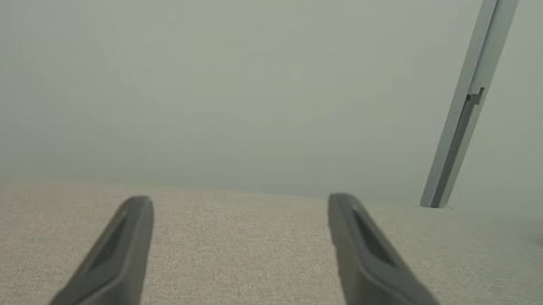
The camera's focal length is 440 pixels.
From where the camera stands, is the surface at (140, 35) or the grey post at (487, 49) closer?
surface at (140, 35)
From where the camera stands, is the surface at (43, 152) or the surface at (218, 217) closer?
surface at (218, 217)
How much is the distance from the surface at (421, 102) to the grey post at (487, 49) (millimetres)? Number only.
162
